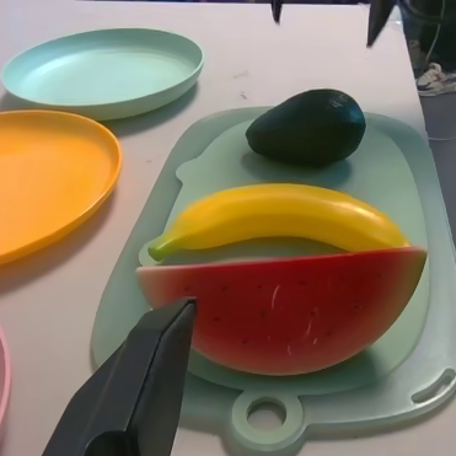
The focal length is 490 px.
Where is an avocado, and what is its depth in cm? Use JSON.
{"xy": [317, 128], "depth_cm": 36.4}
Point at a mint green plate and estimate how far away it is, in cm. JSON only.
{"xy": [103, 74], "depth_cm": 52.0}
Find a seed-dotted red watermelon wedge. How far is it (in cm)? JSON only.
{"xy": [284, 316], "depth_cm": 21.8}
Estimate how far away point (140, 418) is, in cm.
8.3
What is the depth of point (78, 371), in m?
0.258
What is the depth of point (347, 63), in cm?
55.0
